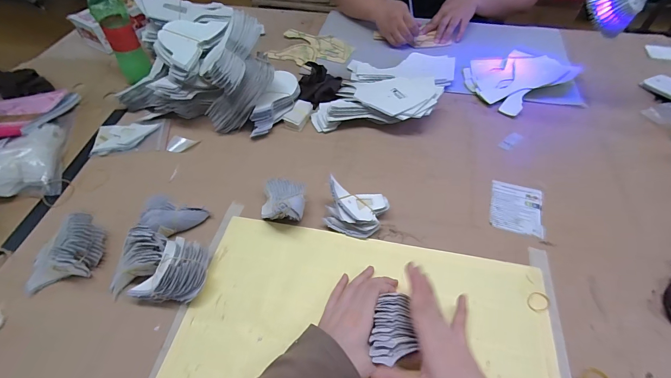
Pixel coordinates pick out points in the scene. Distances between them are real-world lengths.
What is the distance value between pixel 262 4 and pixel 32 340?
7.528 feet

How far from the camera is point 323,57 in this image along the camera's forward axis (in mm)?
740

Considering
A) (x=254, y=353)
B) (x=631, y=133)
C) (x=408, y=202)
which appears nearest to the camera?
(x=254, y=353)

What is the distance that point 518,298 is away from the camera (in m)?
0.404

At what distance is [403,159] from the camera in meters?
0.553

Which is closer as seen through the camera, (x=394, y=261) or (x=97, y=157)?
(x=394, y=261)

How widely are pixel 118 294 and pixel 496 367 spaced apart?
47.0cm

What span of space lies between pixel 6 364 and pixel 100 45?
2.319 ft

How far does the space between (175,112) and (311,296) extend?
1.485 ft

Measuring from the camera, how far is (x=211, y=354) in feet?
1.248

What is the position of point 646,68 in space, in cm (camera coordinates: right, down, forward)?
(65.3, -25.4, 67.5)

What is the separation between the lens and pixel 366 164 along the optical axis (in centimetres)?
54.8

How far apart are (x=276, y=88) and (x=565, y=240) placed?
0.520m

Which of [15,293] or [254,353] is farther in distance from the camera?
[15,293]

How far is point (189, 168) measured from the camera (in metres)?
0.559

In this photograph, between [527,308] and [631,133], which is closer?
[527,308]

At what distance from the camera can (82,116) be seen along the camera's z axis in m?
0.632

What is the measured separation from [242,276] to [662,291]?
0.534 meters

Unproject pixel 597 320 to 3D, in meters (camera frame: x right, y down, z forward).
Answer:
(0.317, 0.159, 0.388)

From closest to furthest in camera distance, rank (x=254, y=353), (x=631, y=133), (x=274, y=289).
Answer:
(x=254, y=353), (x=274, y=289), (x=631, y=133)

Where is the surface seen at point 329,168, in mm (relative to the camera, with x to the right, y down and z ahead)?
(-10, -34, 540)

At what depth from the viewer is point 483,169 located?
523 millimetres

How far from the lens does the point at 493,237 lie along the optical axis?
0.455 m
